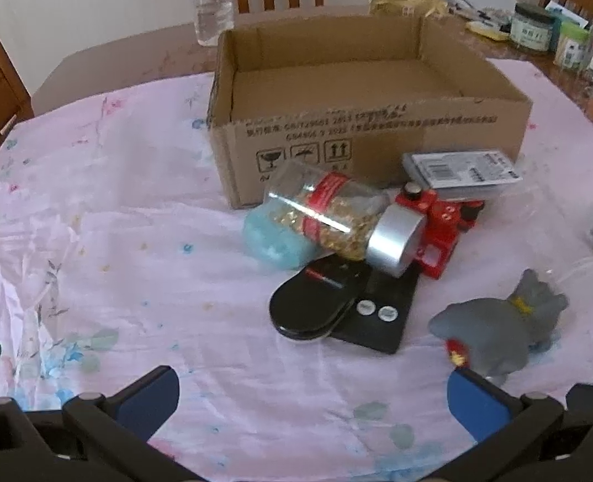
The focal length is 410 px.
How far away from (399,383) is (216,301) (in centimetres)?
12.6

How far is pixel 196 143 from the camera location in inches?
15.23

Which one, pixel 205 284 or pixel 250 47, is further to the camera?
pixel 250 47

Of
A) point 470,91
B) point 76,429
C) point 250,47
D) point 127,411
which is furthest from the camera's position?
point 250,47

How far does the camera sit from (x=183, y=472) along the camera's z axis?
0.062 meters

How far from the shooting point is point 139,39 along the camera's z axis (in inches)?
26.06

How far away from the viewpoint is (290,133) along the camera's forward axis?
273mm

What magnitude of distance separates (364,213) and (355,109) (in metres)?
0.087

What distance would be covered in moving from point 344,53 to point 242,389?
0.411m

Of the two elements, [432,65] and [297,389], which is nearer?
[297,389]

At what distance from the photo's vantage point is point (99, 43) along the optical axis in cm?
120.8

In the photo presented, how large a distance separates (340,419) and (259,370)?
5.5 centimetres

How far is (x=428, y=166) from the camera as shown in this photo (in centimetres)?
28.1

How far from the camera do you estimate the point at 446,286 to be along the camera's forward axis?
25.7cm

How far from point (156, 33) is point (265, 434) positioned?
721 mm

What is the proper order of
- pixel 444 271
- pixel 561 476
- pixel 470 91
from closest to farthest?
pixel 561 476, pixel 444 271, pixel 470 91

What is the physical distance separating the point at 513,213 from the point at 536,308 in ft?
0.411

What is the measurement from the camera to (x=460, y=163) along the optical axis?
28.3 cm

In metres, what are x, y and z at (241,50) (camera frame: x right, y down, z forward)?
(-0.066, -0.227, 0.449)

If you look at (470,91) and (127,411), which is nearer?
(127,411)

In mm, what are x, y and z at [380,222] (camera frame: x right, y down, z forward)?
(44, -10, 217)

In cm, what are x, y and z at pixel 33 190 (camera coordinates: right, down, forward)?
(-27.3, -5.7, 36.2)

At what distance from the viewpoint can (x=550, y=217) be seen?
29.5 cm
